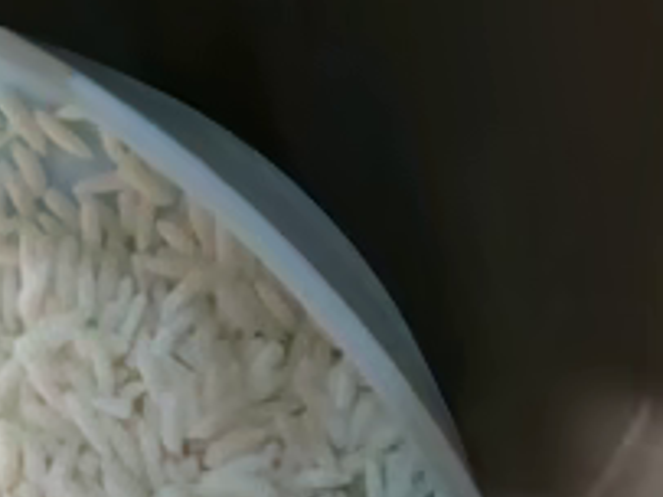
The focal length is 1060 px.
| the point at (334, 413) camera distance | 99 mm. |
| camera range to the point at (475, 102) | 99 mm. |
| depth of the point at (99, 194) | 100 mm. |
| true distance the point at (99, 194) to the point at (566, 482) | 54 mm. |
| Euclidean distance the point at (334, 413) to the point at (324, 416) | 1 mm. |
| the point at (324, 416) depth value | 99 mm. |
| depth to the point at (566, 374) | 105 mm. |
